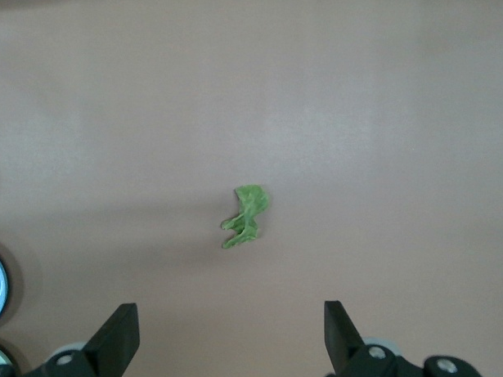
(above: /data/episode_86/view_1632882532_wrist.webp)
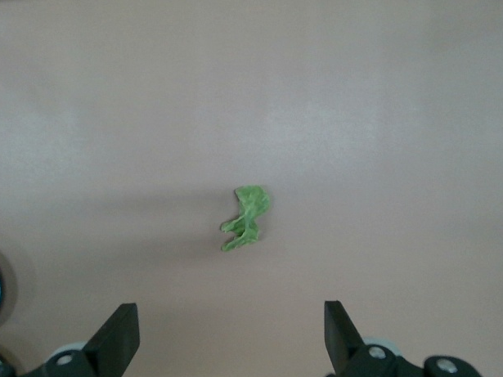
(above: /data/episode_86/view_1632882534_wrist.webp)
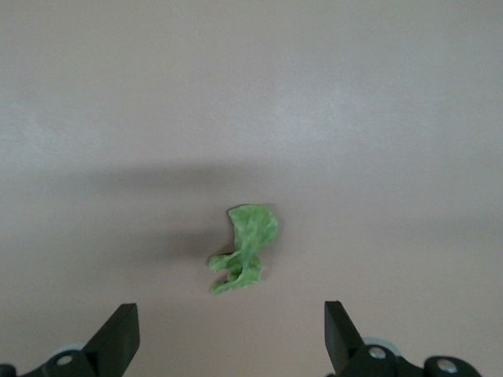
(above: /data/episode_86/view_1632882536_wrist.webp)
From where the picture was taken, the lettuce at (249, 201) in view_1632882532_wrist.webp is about fifty-nine centimetres away.
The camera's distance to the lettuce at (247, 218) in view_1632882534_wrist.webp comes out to fifty-six centimetres.
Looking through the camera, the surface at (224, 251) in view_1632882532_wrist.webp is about sixty-one centimetres away.
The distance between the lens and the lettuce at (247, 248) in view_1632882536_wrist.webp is thirty-nine centimetres.
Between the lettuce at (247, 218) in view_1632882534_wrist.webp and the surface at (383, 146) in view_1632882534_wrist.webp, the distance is twenty-seven centimetres.
